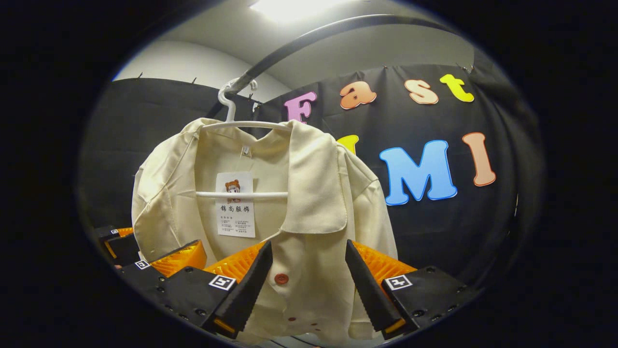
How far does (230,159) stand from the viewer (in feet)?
0.625

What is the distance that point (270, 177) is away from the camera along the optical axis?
0.600 feet

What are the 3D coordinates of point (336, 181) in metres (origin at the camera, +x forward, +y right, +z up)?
(0.153, 0.026, -0.005)

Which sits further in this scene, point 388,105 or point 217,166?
point 388,105

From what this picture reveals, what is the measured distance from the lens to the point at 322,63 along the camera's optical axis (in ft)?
5.394

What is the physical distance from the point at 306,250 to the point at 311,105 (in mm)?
1006

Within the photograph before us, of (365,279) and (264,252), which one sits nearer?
(365,279)

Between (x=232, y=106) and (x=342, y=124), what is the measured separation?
706mm

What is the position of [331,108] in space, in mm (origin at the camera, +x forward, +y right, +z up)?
(843, 127, 479)

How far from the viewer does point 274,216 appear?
0.167 m

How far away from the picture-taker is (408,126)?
22.91 inches

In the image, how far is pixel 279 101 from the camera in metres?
1.113

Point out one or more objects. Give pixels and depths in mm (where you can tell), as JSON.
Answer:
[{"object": "hanger", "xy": [246, 123]}, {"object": "red button", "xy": [282, 278]}, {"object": "shirt", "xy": [314, 193], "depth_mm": 138}]

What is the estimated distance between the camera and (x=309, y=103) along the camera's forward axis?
939mm

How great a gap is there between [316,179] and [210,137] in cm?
16.3

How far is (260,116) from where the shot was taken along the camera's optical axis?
1.187 metres

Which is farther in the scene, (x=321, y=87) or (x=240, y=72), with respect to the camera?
(x=240, y=72)

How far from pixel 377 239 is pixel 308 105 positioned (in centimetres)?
101.1
